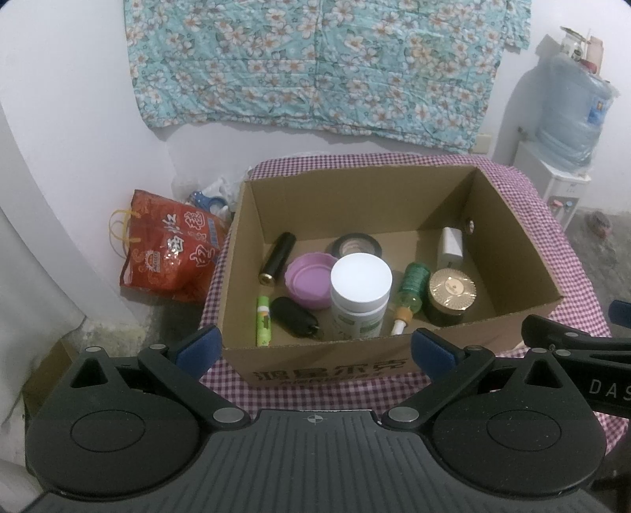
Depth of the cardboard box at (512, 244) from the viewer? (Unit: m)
0.275
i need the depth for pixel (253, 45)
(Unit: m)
0.706
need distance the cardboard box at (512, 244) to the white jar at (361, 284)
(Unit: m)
0.191
